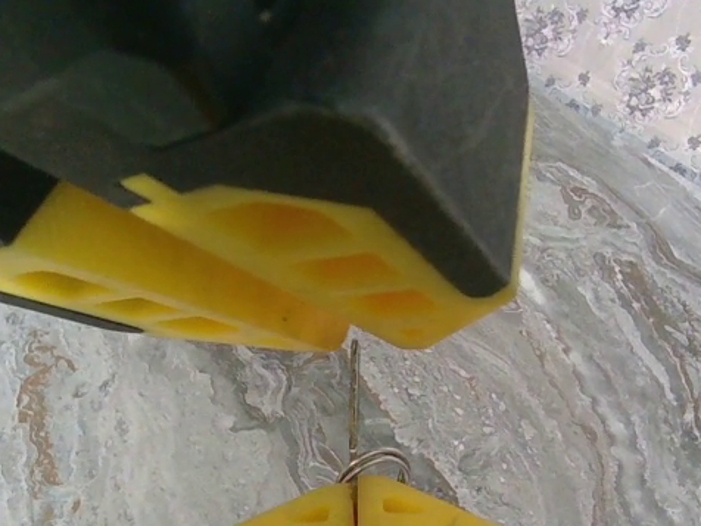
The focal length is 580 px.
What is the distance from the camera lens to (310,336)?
9.8 cm

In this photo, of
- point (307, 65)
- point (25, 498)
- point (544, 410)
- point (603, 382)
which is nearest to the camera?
point (307, 65)

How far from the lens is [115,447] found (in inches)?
8.50

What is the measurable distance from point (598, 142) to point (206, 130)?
530 millimetres

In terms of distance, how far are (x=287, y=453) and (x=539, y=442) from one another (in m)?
0.120

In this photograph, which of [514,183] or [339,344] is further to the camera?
[339,344]

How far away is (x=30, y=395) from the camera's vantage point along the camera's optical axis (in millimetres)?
221

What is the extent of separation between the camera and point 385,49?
0.122 ft

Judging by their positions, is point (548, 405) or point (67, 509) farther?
point (548, 405)

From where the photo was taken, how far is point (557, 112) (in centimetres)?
52.6

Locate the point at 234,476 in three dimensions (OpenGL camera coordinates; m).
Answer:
(-0.045, -0.083, -0.219)

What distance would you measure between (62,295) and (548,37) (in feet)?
1.922

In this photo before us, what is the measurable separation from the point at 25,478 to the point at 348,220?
21.0cm

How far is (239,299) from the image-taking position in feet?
0.276

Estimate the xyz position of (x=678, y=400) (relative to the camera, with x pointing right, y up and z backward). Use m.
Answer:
(0.179, -0.075, -0.309)

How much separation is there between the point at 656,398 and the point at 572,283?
8.4 cm

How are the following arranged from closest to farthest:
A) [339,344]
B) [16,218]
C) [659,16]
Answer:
[16,218], [339,344], [659,16]

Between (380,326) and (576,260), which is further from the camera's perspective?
(576,260)

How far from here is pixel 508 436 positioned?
26.5cm

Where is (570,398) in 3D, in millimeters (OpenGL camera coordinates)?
(113, -69, -291)

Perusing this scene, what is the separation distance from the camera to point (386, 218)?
0.145 ft

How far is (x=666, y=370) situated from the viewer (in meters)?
0.323
